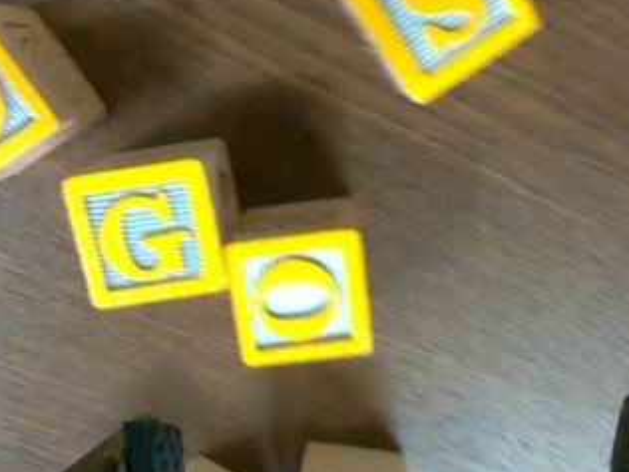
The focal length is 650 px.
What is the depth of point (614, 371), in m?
0.191
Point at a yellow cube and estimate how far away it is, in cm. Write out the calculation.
Position in the image: (297, 253)
Opposite edges: (232, 291), (364, 275)
Apparent span = √((364 − 232)² + (291 − 275)²) = 133 px
True span ≈ 3.0 cm
Depth = focal length × true span / apparent span = 650 × 3.0 / 133 = 14.7 cm
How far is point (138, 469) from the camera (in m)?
0.082
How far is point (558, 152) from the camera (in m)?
0.174
